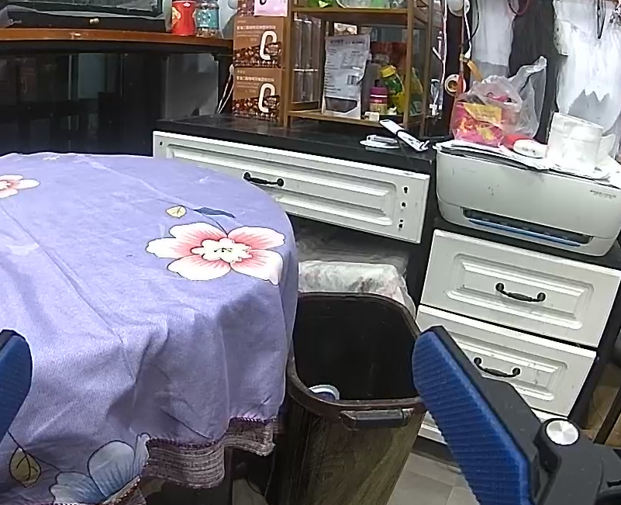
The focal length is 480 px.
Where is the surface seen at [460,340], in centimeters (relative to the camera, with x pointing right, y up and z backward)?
(34.2, -20.2, -102.7)

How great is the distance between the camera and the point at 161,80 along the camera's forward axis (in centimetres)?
171.1

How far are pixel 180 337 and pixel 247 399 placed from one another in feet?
0.408

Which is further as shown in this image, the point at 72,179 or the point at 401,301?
the point at 401,301

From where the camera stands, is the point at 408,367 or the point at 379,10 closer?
the point at 408,367

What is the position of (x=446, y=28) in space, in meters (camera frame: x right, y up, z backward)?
(0.386, 0.576, -1.135)

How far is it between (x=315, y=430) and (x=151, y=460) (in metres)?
0.248

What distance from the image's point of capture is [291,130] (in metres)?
1.209

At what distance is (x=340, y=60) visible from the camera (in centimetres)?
120.7

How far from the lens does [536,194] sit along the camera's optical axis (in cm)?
83.1

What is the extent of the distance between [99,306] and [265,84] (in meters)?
1.144

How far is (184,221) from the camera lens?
590 mm

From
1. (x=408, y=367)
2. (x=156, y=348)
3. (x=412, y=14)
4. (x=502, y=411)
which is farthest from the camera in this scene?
(x=412, y=14)

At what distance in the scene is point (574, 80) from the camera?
3.648 feet

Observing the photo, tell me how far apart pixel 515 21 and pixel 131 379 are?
1.243 m

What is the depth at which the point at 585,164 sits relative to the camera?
0.801 meters

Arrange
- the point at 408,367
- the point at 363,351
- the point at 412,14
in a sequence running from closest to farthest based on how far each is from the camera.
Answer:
the point at 408,367 → the point at 363,351 → the point at 412,14

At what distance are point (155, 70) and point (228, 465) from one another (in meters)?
1.629

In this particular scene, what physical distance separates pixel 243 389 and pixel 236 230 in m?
0.209

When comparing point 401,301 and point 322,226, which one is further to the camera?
point 322,226

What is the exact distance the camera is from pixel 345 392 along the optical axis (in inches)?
34.20

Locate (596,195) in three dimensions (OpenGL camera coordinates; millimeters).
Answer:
(541, 86, -771)

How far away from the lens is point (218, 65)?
161.2 cm
